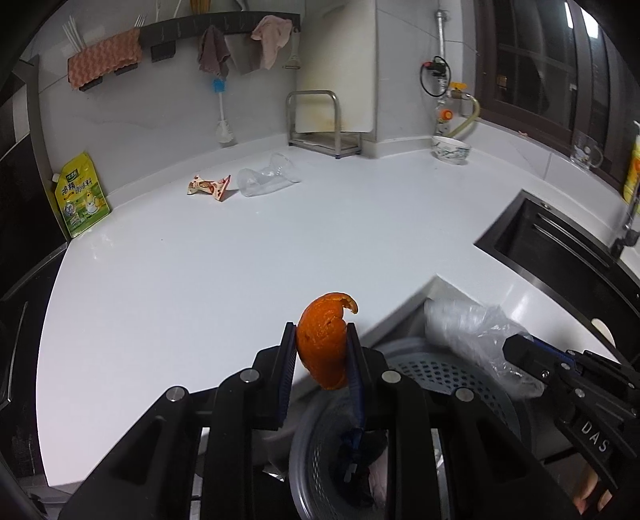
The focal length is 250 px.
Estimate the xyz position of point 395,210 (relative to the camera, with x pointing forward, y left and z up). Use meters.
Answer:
(0.346, -0.112, 0.086)

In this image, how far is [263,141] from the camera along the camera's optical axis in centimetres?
62.0

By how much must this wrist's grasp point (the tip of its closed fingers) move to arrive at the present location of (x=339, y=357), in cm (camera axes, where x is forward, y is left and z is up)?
(-2.5, -0.9, -0.6)

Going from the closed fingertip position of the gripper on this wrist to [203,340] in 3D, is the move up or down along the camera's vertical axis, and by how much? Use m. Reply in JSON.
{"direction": "down", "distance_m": 0.027}

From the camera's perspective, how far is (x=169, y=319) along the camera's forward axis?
0.664 feet

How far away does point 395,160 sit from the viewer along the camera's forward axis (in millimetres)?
544

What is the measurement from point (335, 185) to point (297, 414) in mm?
363

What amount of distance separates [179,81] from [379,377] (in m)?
0.68

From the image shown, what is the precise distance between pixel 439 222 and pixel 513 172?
1.610 feet

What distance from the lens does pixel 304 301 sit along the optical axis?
0.718 ft

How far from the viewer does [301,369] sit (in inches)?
6.70

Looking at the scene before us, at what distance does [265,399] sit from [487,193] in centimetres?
55.6

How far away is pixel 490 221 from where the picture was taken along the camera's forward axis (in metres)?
0.33

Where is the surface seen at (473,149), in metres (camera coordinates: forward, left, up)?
(0.595, -0.483, 0.374)

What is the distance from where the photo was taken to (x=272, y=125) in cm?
61.3

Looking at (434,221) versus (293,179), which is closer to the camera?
(434,221)

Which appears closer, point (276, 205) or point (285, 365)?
point (285, 365)

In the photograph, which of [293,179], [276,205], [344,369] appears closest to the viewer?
[344,369]

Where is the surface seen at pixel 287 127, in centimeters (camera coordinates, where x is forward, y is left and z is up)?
(63.7, 9.6, 41.6)

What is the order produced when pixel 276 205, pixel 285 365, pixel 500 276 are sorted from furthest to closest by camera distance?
pixel 276 205, pixel 500 276, pixel 285 365

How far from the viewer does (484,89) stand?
541mm

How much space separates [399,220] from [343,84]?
369mm

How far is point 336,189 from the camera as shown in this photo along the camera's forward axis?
0.40 m

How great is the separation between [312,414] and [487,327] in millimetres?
168

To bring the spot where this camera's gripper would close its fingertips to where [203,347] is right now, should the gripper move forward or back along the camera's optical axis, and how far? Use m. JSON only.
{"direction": "forward", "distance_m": 0.051}

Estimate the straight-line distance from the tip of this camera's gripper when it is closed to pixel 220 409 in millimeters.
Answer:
78
